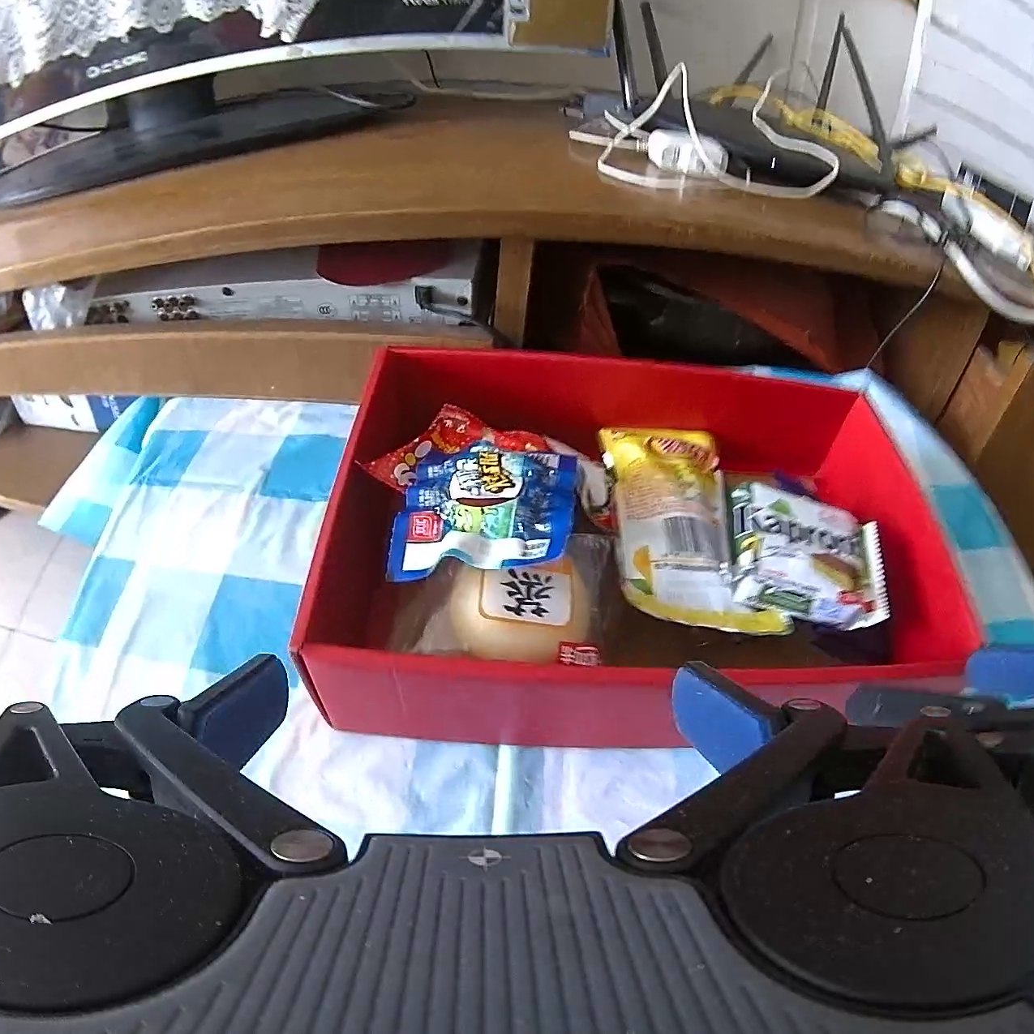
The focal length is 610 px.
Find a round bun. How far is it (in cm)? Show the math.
Position in the image: (522, 612)
Edges: (451, 619), (589, 607)
Apparent size = sqrt((589 - 451)**2 + (619 - 607)**2) = 139 px
Physical size ~ 5.3 cm
Distance = focal length * physical size / apparent size = 610 * 5.3 / 139 = 23.3 cm
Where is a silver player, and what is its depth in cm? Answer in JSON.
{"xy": [291, 300], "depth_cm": 38.8}
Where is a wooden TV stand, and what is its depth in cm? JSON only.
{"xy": [356, 199], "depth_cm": 31.2}
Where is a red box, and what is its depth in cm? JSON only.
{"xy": [486, 701], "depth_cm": 20.6}
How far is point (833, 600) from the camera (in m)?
0.22
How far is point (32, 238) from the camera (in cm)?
33.6
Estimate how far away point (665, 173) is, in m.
0.37
